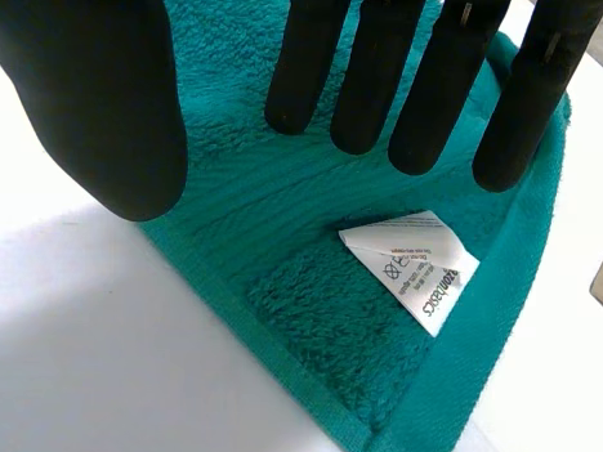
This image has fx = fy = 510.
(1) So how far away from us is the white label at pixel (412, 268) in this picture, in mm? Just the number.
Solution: 169
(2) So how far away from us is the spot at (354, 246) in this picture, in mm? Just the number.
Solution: 164
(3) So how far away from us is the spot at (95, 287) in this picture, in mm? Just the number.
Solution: 122
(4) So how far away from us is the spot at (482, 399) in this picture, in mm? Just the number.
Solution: 157
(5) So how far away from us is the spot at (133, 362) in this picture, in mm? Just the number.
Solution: 116
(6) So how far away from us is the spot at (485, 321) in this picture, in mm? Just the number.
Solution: 170
